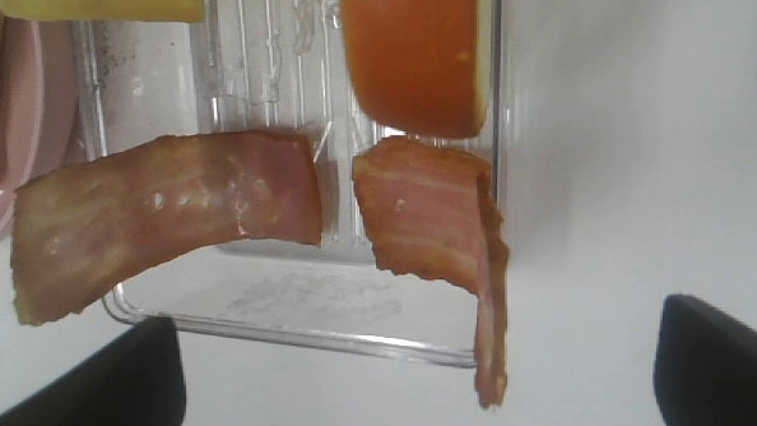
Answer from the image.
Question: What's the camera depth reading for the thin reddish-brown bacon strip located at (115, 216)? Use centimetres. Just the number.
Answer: 20.1

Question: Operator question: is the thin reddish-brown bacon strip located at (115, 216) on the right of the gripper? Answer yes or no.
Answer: No

